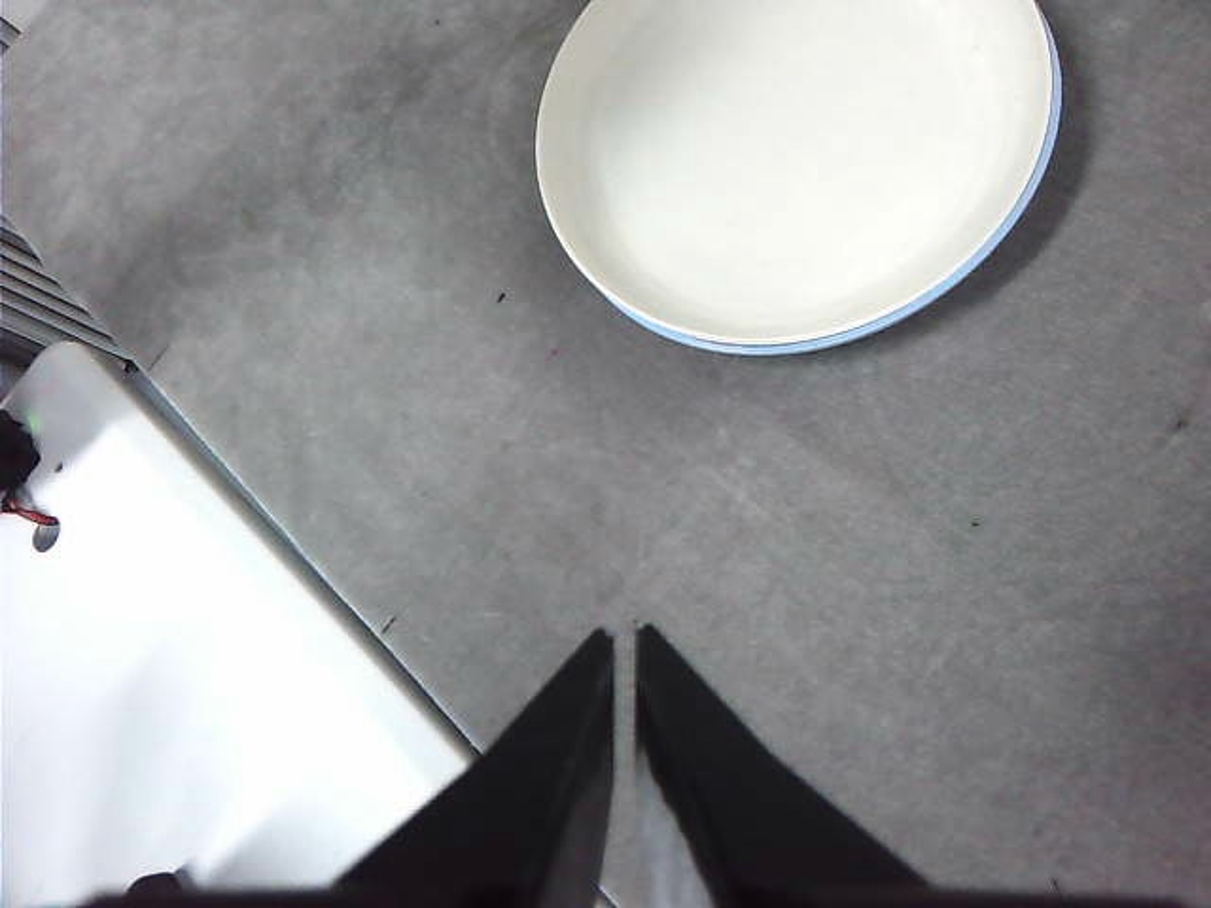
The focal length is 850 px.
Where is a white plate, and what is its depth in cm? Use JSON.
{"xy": [771, 174], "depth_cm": 36.1}
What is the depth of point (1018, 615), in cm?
28.9
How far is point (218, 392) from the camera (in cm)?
44.8
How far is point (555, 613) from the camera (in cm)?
34.9
